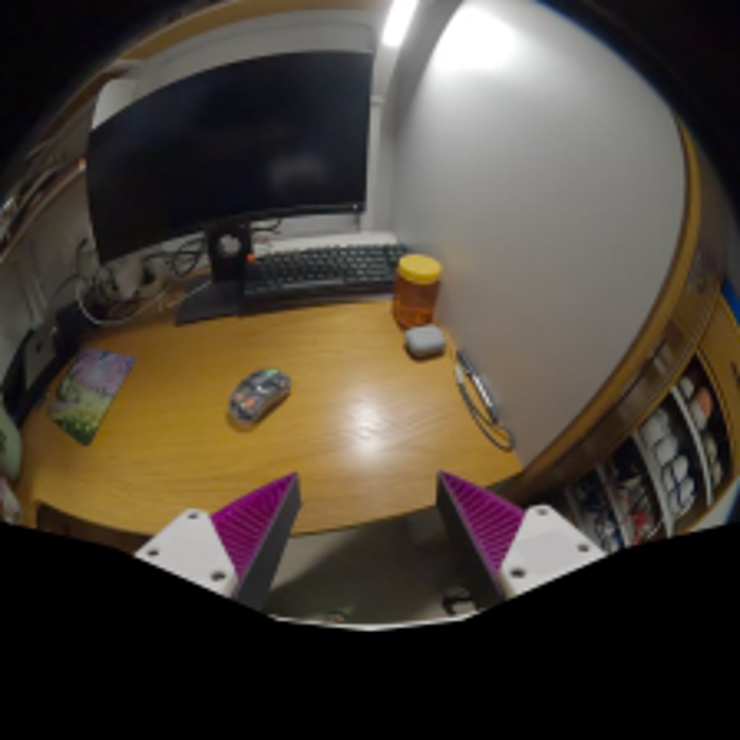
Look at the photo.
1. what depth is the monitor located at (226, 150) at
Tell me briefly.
Approximately 31.7 centimetres.
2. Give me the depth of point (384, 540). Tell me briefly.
Somewhere near 94.7 centimetres.
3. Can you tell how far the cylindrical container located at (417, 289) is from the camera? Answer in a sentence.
That's 47.8 centimetres.
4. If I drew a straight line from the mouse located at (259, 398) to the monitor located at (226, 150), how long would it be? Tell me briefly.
About 40.8 centimetres.
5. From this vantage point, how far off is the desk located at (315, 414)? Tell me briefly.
39.7 centimetres, roughly.
